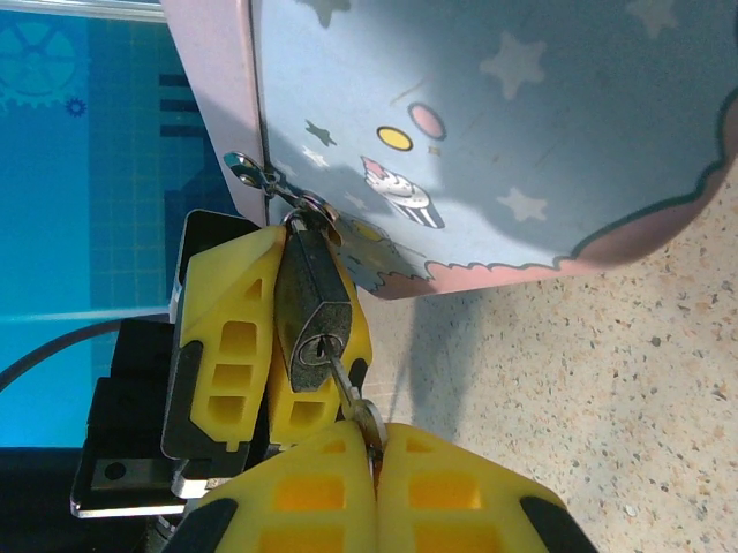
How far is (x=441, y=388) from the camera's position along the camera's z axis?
1.132 ft

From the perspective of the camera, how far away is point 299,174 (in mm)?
110

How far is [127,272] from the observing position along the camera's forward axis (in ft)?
2.31

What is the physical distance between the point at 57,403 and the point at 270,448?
0.70 meters

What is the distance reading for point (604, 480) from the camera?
0.559 ft

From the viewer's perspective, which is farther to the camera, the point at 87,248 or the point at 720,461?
the point at 87,248

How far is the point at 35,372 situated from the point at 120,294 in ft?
0.55

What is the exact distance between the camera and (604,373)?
0.17 meters

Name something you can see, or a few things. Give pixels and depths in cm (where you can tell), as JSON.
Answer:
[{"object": "key", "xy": [353, 406], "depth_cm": 9.3}, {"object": "tin", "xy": [519, 139]}, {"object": "padlock", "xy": [308, 310], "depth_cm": 10.4}, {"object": "keyhole", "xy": [322, 346], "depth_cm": 11.0}]

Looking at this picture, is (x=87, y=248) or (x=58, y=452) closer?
(x=58, y=452)

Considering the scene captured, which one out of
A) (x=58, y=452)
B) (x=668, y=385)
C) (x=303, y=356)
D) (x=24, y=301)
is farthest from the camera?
(x=24, y=301)

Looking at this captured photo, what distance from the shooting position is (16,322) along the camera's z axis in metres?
0.67

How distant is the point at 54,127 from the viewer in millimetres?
701

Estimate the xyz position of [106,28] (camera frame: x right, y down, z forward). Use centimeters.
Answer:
(-43.0, -41.2, 72.7)

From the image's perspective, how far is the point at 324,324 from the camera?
0.10 m

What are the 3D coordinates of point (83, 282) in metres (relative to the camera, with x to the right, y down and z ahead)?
(-0.443, 0.003, 0.690)

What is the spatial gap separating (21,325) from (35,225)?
15.3 cm
